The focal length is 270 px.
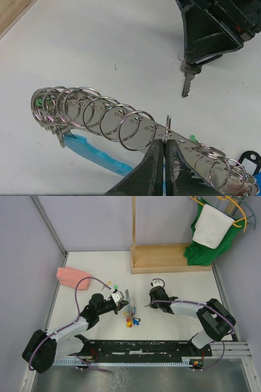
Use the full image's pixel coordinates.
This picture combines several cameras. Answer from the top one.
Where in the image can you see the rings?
[95,114]

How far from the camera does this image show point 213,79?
0.30 m

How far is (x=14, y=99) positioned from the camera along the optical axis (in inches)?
13.19

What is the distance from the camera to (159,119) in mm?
292

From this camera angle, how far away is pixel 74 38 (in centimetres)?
36.8

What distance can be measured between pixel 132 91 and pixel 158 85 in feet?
0.10

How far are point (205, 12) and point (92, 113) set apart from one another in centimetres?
13.2

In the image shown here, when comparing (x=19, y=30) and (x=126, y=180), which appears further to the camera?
(x=19, y=30)

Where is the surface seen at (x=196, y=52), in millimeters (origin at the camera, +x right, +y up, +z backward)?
(71, 48, -284)

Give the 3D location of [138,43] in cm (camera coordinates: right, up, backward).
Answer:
(1.1, 6.9, -34.8)

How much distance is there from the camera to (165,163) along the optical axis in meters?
0.11

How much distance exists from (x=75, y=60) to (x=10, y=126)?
10.7 cm

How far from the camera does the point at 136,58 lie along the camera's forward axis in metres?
0.34

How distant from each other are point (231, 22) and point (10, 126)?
0.26m

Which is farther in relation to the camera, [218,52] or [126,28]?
[126,28]

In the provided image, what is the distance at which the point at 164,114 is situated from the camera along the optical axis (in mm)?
294

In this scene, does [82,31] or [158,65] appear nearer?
[158,65]

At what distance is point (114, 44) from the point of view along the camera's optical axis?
1.160ft
